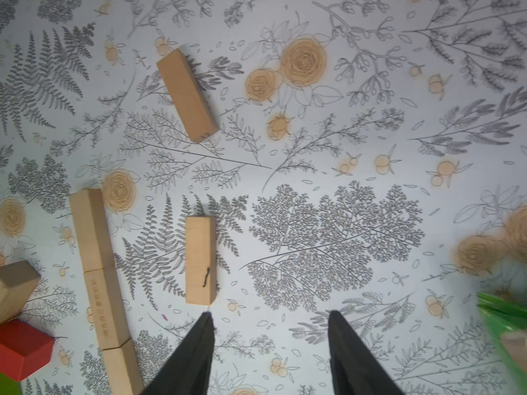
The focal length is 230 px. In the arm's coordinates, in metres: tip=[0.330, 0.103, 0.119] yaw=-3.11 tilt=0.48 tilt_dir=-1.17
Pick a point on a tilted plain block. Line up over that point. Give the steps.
Tilted plain block: pixel (3, 293)
Spot straight below the gripper: (291, 252)
Offset right in the image ≈ -0.290 m
Offset up in the image ≈ -0.046 m
Image right, in the arm's axes = (cos(yaw), sin(yaw)) = (cos(-3.11), sin(-3.11)) = (-1.000, -0.032)
Image up, in the arm's axes = (-sin(yaw), cos(yaw)) = (0.032, -1.000)
Move = offset right · image right + offset up · image up = -0.290 · (-1.000, -0.032) + (-0.046) · (0.032, -1.000) = (0.289, 0.055) m
Target = tip + move = (0.330, 0.103) + (0.289, 0.055) = (0.619, 0.158) m
Length of the move = √(0.289² + 0.055²) = 0.294 m
Lined up to begin with (within 0.02 m)? 0.294 ≥ 0.02, so no
